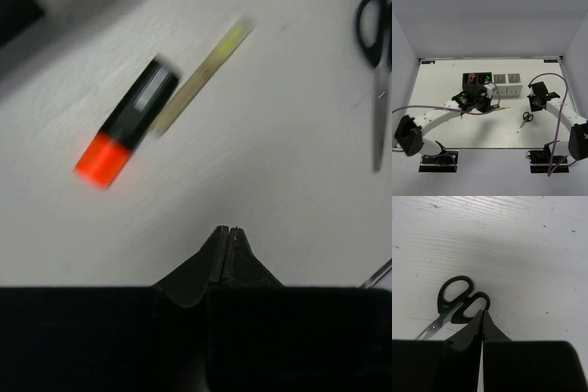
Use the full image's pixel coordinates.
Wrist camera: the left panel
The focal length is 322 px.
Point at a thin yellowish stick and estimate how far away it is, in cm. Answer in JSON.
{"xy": [200, 75], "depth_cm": 24.7}
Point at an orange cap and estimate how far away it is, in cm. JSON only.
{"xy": [126, 122], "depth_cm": 23.3}
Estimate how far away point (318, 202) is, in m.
0.30
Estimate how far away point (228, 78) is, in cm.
26.0
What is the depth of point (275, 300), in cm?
3.3
